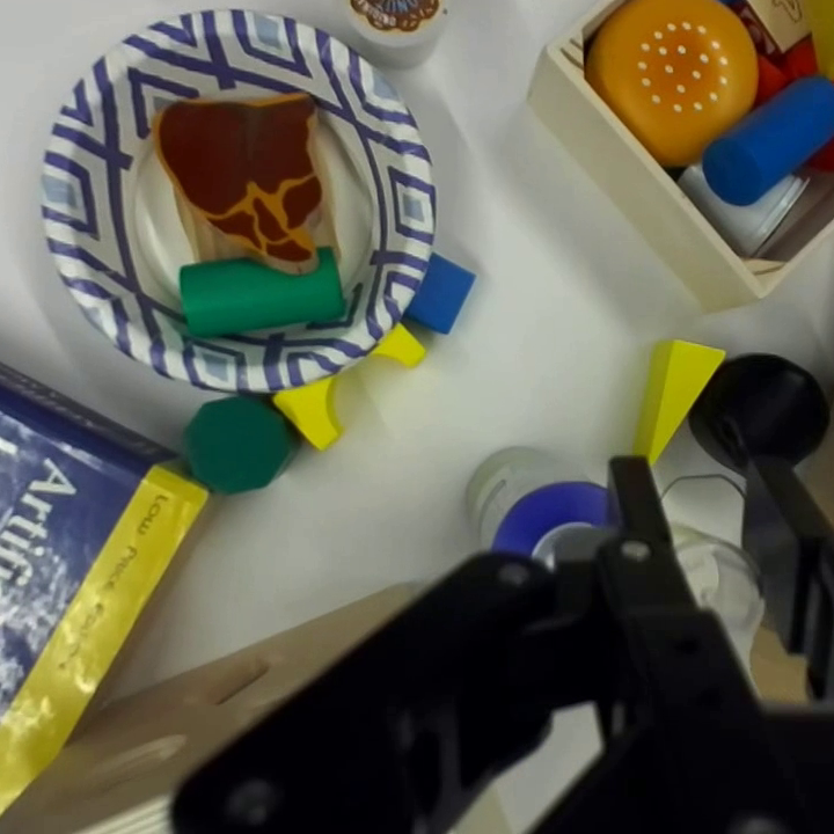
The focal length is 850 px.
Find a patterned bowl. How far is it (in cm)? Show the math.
Location: (234, 53)
Edges: (42, 201), (434, 201)
Span in the image = 434 − 42 = 392 px
Actual span ≈ 14.9 cm
Depth = focal length × actual span / span in the image = 850 × 14.9 / 392 = 32.3 cm
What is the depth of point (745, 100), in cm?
35.1
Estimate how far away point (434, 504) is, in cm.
39.4
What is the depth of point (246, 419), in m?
0.335
